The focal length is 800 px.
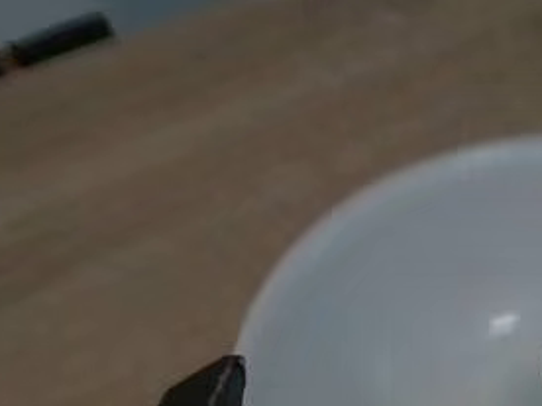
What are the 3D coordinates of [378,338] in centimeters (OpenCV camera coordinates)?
(2.6, 3.3, 18.9)

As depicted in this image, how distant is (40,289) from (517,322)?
154 mm

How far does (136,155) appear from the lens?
0.319 m

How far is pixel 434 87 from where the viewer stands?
1.050ft

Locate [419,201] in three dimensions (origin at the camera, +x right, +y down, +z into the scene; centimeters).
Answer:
(3.8, -0.1, 19.9)

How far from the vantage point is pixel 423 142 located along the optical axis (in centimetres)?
29.3

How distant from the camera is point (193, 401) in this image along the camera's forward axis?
9.2cm

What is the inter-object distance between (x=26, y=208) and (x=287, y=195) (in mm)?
99

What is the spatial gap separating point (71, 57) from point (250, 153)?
0.429 ft

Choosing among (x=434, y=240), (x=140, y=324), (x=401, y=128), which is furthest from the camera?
(x=401, y=128)

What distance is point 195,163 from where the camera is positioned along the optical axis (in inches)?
12.10

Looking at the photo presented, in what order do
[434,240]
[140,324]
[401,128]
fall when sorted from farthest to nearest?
1. [401,128]
2. [140,324]
3. [434,240]

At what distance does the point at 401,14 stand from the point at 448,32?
29 millimetres

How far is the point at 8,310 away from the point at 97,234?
4.1cm

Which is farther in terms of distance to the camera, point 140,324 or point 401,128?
point 401,128

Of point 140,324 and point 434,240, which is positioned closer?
point 434,240

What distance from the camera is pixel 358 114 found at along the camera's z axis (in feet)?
1.032

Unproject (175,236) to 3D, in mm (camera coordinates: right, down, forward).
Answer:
(-32, 11, 276)

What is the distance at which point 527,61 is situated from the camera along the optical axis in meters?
0.322

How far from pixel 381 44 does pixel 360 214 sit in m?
0.176

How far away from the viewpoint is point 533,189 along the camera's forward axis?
7.96 inches

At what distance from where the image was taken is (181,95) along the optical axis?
349 mm

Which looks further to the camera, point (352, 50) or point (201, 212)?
point (352, 50)
